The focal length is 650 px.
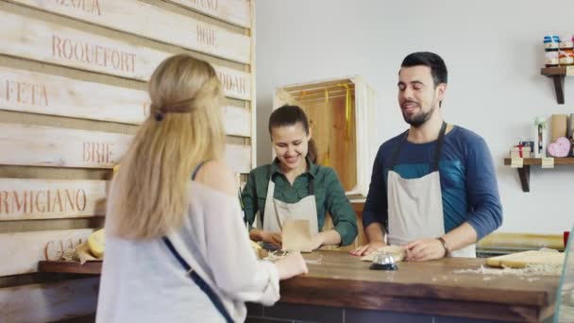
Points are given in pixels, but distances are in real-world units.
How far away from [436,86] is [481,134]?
75.0 inches

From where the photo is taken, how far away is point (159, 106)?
1.65m

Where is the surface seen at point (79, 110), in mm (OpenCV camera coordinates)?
(-921, -224, 2887)

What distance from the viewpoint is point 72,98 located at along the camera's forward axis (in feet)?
9.39

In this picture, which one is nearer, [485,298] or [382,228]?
[485,298]

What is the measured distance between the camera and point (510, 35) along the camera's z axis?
14.9 ft

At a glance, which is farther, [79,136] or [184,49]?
[184,49]

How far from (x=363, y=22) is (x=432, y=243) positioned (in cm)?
313

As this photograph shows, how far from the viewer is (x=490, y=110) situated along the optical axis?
15.0ft

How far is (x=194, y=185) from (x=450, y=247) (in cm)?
122

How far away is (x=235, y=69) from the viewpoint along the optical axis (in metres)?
3.86

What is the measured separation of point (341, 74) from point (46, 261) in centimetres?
313

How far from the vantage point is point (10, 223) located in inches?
103

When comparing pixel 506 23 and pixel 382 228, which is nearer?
pixel 382 228

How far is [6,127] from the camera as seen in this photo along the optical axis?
2.59m

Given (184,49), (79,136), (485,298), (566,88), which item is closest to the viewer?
(485,298)

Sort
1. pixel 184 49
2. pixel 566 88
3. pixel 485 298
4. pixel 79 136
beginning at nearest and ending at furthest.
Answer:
pixel 485 298 → pixel 79 136 → pixel 184 49 → pixel 566 88

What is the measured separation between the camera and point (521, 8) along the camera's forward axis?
4.52 meters

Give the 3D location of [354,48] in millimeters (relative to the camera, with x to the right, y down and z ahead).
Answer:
(539, -901, 5188)

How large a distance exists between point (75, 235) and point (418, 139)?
1.57 meters

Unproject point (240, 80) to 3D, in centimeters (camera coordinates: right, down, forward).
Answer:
(-28, -48, 386)

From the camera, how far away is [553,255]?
2.12m

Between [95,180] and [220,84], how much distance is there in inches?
57.1
